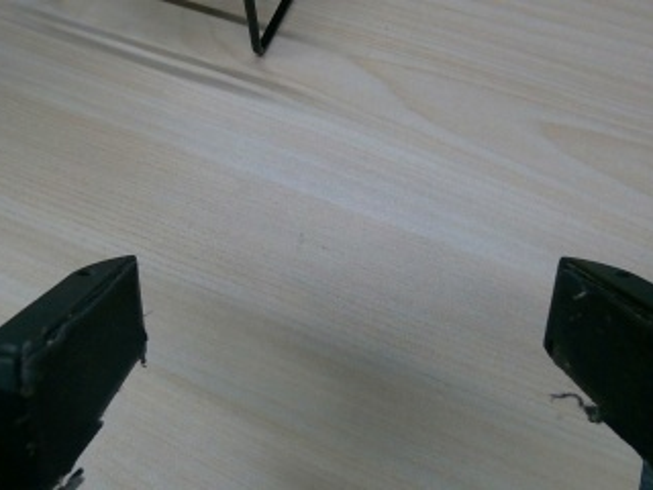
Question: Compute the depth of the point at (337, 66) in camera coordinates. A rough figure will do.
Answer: 199 mm

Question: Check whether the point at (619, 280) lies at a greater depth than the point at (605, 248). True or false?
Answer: false

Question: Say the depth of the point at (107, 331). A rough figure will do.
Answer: 75 mm

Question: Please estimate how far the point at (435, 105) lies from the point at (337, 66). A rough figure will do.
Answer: 47 mm

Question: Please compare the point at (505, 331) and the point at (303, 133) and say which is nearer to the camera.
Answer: the point at (505, 331)

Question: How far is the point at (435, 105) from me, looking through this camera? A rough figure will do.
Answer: 193 mm

